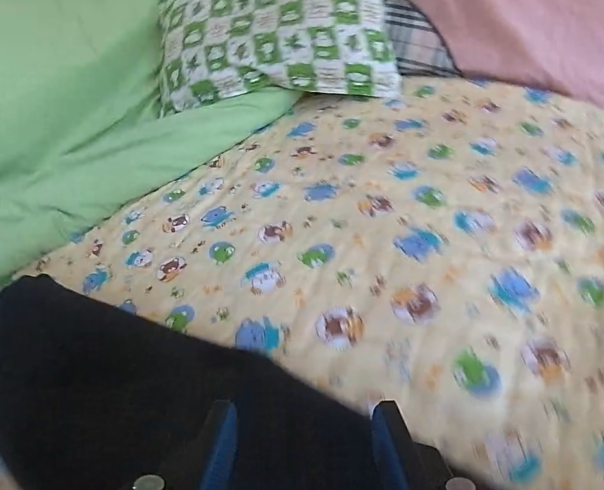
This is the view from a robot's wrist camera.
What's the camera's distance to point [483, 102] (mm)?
429 millimetres.
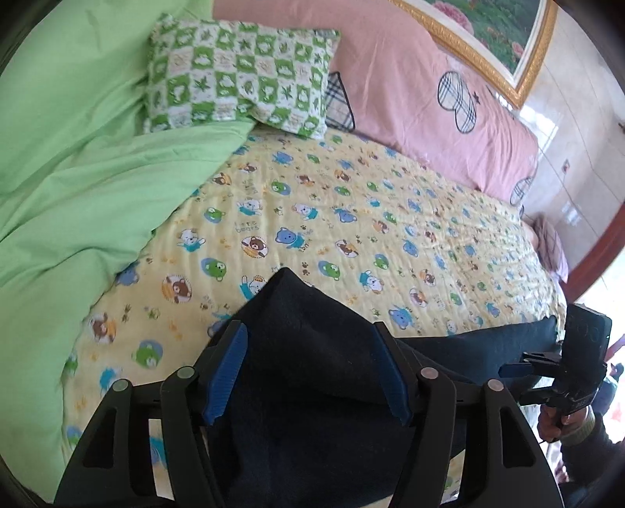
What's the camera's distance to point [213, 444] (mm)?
128 millimetres.
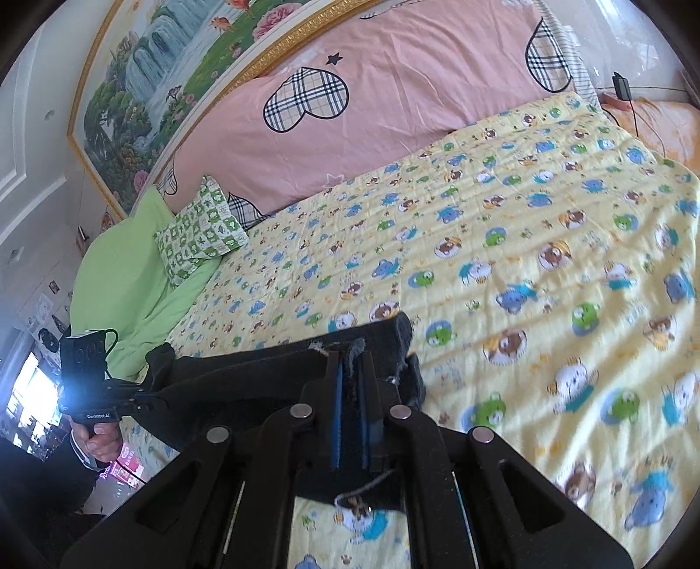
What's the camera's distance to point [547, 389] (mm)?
114 millimetres.
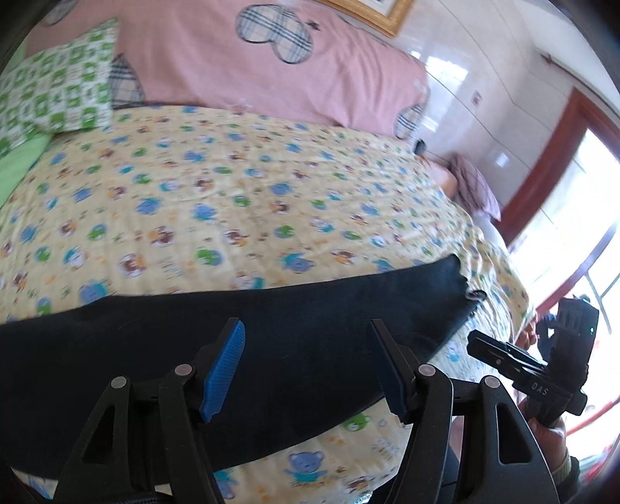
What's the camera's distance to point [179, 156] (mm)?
332 millimetres.
